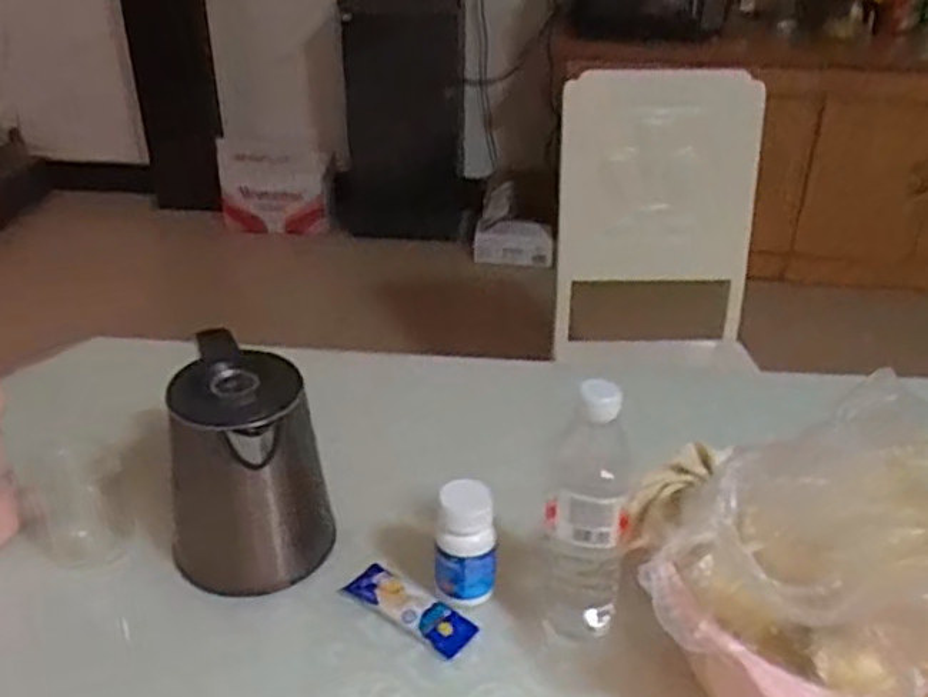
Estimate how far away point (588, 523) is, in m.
0.663
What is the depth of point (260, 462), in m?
0.713
